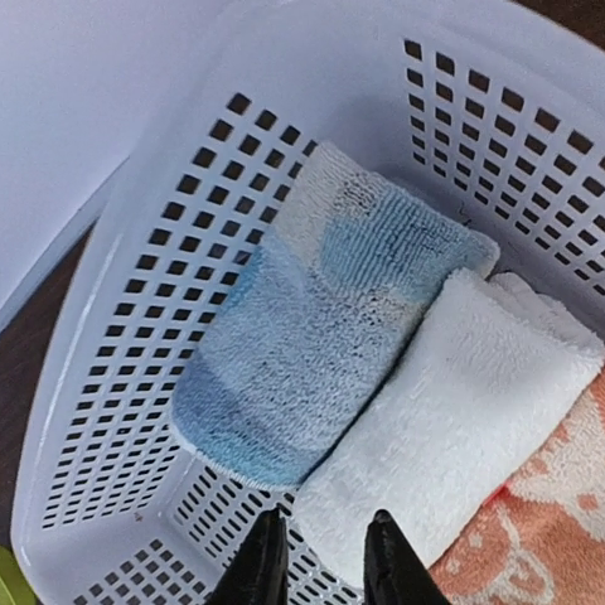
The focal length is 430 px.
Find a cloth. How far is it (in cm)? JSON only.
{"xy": [327, 303], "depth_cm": 13.2}
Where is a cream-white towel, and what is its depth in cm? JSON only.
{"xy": [497, 364], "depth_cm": 11.4}
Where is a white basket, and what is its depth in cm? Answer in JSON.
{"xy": [478, 103], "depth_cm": 10.3}
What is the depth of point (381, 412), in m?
0.14
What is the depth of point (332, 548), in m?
0.15
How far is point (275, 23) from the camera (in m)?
0.10
